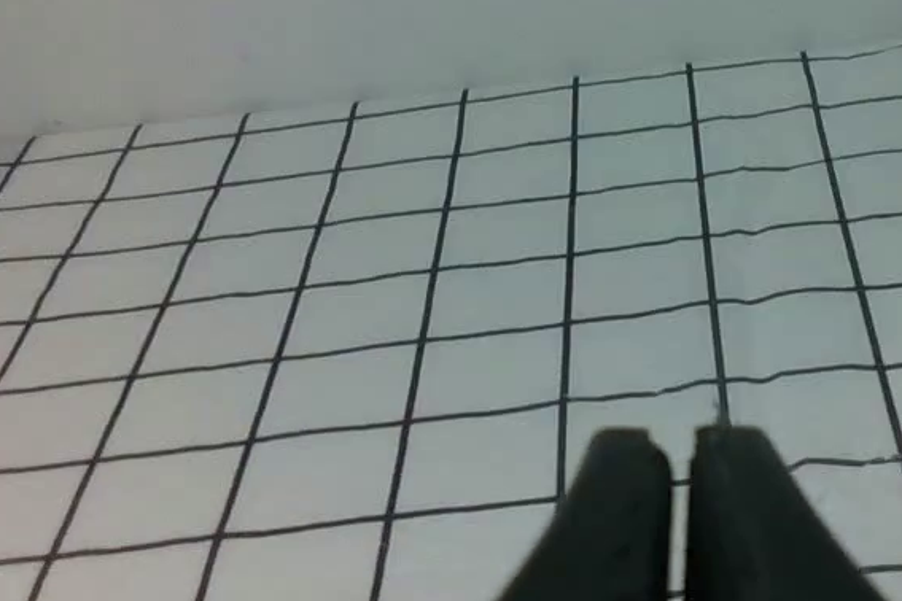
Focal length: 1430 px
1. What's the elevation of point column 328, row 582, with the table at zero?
0.0 cm
